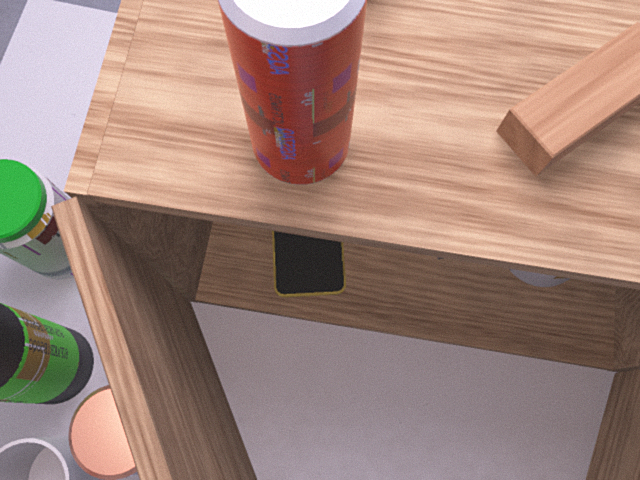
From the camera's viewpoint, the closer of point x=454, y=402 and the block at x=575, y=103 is the block at x=575, y=103.
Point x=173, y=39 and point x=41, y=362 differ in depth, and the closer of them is point x=173, y=39.
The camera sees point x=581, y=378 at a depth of 60.7 cm.
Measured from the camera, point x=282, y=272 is 61.4 cm away.
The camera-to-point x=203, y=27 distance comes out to 35.4 cm.
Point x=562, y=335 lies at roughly 60.6 cm from the camera.
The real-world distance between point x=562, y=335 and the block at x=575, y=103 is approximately 35.5 cm.
